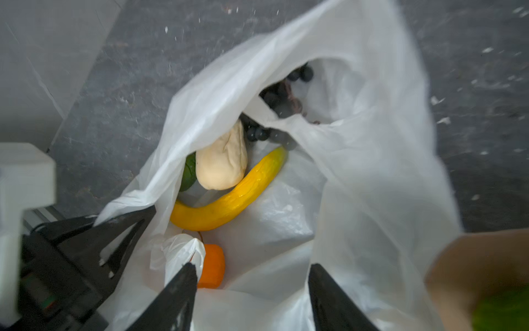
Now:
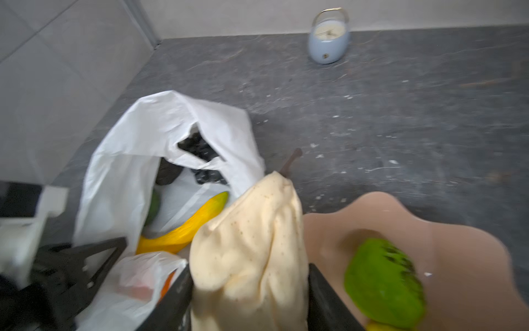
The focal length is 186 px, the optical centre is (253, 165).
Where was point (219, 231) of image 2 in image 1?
moved
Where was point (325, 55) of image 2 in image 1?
out of view
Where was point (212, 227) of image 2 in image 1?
moved
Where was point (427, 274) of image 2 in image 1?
out of view
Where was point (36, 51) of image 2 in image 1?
out of view
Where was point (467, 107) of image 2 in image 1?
out of view
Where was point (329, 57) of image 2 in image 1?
out of view
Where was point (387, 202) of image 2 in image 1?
out of view
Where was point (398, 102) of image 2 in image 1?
out of view
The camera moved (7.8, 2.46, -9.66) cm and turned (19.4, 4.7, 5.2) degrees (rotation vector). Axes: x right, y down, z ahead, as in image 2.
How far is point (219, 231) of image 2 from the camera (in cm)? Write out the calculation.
Same point in image 1: it moved, so can't triangulate
Depth by eye ≈ 8.1 cm
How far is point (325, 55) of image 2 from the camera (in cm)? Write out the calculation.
Same point in image 1: out of view, so can't triangulate
Depth by eye ≈ 41.1 cm
